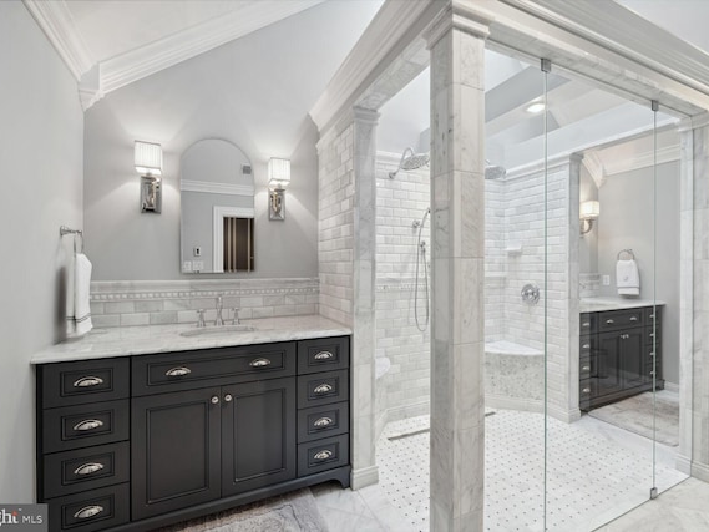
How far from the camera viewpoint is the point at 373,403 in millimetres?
2299

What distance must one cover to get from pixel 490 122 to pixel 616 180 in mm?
1218

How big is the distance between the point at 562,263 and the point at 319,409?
5.77ft

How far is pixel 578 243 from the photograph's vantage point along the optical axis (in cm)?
220

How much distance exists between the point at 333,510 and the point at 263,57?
3.26 meters

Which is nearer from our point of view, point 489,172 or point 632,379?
point 489,172

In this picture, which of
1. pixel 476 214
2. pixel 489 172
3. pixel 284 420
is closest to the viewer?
pixel 476 214

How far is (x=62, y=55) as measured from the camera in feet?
6.33

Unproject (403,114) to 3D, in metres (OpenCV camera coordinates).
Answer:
(0.48, -1.49, 3.38)

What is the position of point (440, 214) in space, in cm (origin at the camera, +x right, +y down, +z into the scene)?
(34, -20, 137)

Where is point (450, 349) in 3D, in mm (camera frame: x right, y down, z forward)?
(373, 323, 1330)

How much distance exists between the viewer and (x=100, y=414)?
1.71 metres

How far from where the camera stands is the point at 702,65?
6.86 ft

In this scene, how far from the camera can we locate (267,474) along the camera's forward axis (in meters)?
2.03

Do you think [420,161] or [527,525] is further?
[420,161]

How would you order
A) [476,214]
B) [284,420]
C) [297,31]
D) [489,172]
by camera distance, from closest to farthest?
[476,214], [489,172], [284,420], [297,31]

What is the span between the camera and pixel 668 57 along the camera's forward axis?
77.4 inches

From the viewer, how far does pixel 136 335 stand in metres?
2.11

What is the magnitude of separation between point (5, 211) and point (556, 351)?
9.14 ft

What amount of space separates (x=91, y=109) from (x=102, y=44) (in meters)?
0.43

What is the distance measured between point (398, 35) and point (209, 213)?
5.82ft

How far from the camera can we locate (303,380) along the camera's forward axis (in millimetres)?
2127
